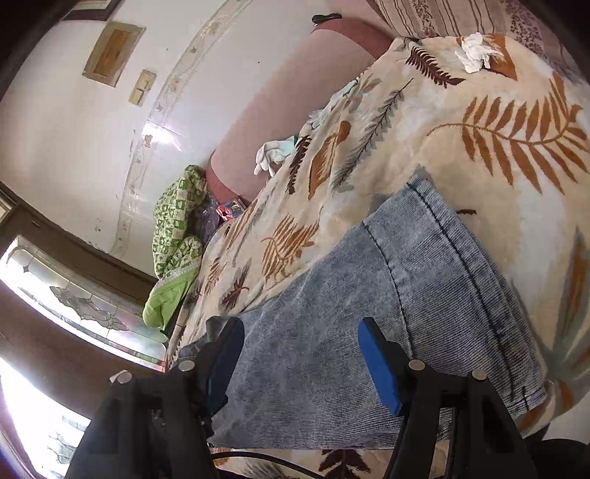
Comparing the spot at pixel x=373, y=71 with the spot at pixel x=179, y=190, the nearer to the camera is the spot at pixel x=373, y=71.
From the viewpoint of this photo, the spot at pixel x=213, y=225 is 32.7 in away.
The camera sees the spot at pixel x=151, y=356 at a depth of 39.4 in.
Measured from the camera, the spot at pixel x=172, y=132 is 30.9 in away.
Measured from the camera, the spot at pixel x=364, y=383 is 5.1 in away.
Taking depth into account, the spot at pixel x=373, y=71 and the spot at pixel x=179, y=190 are 29.9 in apart.
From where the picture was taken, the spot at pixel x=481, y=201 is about 4.9 in away.
